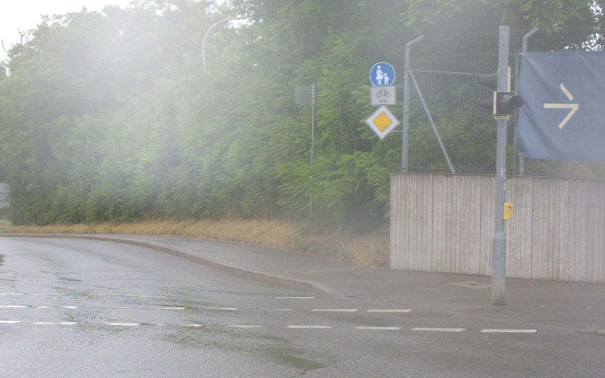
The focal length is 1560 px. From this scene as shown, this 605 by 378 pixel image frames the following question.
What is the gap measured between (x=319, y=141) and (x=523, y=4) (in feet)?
41.0

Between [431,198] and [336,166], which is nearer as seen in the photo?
[431,198]

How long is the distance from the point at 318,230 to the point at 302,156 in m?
4.65

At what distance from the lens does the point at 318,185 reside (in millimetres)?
34150

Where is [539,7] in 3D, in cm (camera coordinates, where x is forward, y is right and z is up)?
(2442, 369, 280)

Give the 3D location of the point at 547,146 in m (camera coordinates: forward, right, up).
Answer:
(22.04, 3.44, 0.59)

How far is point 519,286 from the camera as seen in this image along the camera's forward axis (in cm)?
2156

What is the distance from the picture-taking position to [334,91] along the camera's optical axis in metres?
33.4

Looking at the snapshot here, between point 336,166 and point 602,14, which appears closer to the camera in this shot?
point 602,14

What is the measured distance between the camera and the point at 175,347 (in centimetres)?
1447

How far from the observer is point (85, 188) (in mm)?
75152

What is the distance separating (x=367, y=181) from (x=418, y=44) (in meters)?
2.73

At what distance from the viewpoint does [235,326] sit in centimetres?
1679

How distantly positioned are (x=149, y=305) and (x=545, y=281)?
5.99 meters

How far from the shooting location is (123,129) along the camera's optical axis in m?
68.5

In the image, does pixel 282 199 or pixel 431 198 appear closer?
pixel 431 198

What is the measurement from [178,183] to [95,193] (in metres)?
16.4

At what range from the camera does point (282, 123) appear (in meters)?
41.7

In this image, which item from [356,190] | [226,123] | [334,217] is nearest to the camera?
[356,190]

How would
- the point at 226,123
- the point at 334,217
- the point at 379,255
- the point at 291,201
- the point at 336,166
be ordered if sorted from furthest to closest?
the point at 226,123, the point at 291,201, the point at 334,217, the point at 336,166, the point at 379,255

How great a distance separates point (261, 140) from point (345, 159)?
14.4 meters

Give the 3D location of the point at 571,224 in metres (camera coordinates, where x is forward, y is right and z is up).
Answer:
(21.59, 3.70, -0.49)

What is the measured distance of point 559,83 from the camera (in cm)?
2193
